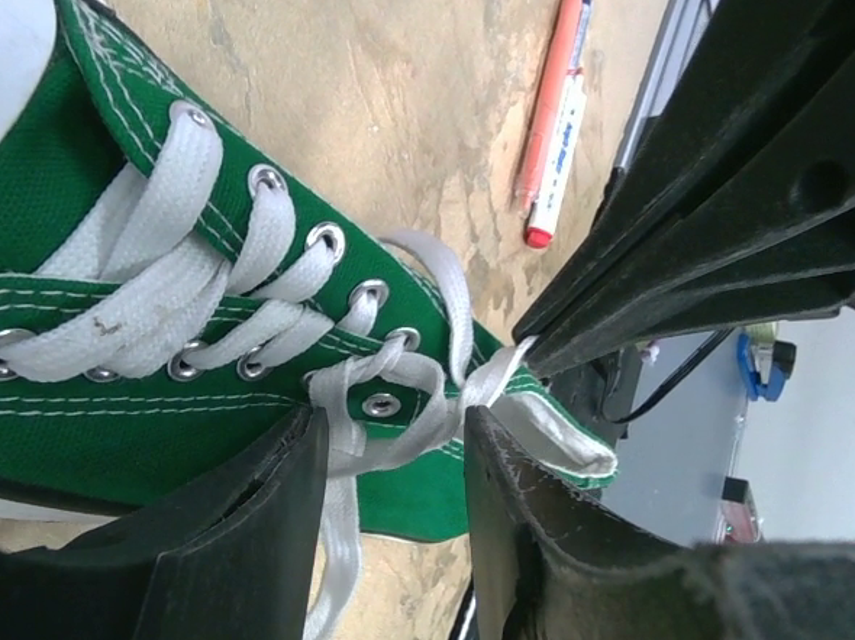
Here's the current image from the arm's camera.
> If a grasp were aimed at the exact centre of this view, on which side of the shoe would the gripper close, left or right?
[A] left
[B] right
[B]
> From the wrist camera's view, if the gripper slides right, is it moving away from or toward the shoe?
[A] away from
[B] toward
[A]
